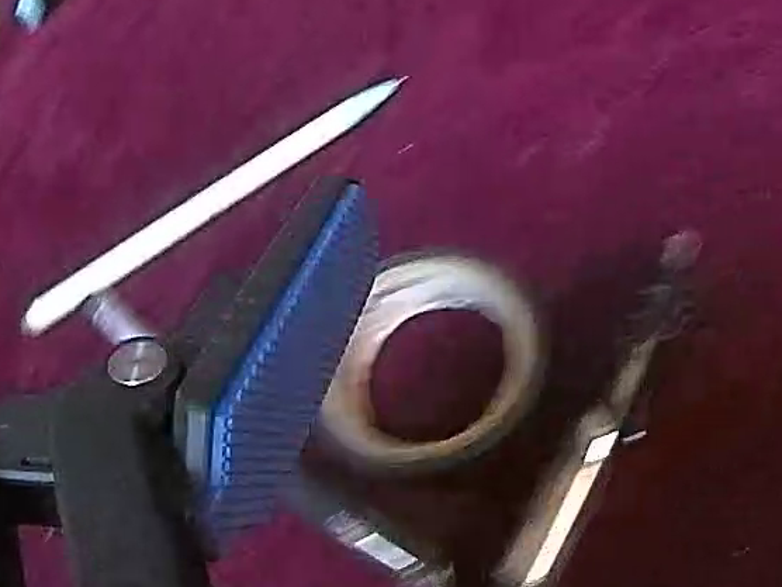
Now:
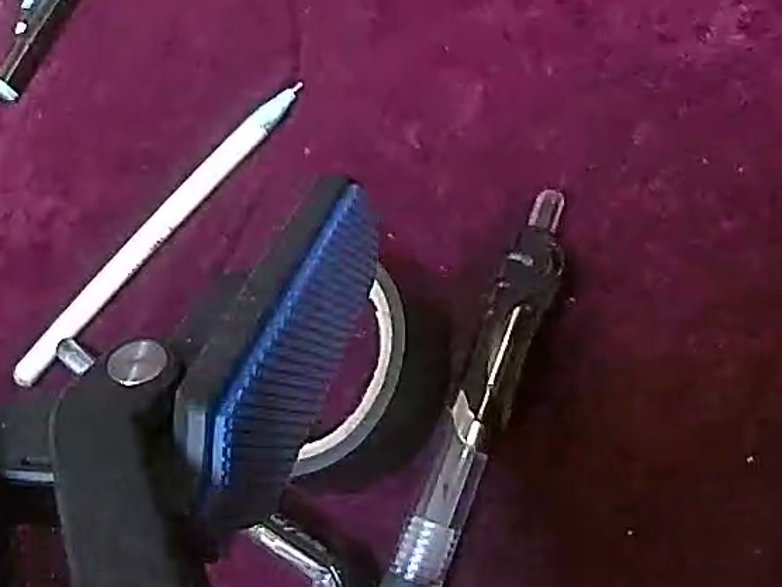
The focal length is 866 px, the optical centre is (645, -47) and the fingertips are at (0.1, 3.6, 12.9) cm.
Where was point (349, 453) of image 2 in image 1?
[471, 458]
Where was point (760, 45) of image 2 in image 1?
out of view
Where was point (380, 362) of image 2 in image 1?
[512, 369]
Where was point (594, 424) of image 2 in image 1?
[699, 452]
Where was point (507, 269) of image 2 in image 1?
[646, 299]
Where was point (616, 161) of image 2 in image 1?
[744, 213]
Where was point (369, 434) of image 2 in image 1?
[496, 440]
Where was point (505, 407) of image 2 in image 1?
[635, 429]
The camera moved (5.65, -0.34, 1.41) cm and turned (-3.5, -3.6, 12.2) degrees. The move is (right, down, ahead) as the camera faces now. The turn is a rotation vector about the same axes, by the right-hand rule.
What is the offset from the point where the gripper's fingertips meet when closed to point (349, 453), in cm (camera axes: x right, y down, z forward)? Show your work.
In image 1: (471, 458)
Lens distortion: too large to triangulate
Depth ≈ 14.9 cm
Right of the camera ≈ -6.1 cm
Down from the camera ≈ 10.3 cm
From the fingertips = (right, down, depth) - fingertips = (-6.1, 10.3, 14.9) - (0.1, 3.6, 12.9) = (-6.2, 6.7, 2.0) cm
Would closing now pinch that exact spot? no
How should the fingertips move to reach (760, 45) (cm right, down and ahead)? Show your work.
In image 1: out of view, so can't triangulate
Depth ≈ 20.5 cm
Right of the camera = (x - centre x) · depth / focal length = (760 - 645) · 20.5 / 866 = 2.7 cm
Down from the camera = (y - centre y) · depth / focal length = (45 - (-47)) · 20.5 / 866 = 2.2 cm
From the fingertips = (right, down, depth) - fingertips = (2.7, 2.2, 20.5) - (0.1, 3.6, 12.9) = (2.6, -1.4, 7.6) cm
Would closing now pinch that exact spot? no
